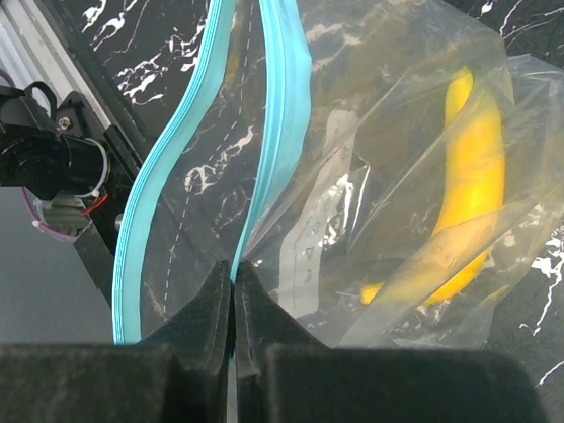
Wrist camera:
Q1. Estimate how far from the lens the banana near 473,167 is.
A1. 30.3 cm.

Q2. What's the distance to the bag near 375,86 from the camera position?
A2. 31.7 cm.

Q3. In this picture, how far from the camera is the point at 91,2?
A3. 49.4 cm.

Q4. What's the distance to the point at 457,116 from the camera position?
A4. 30.7 cm.

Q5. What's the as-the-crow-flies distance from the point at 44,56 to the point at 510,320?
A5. 57.3 cm.

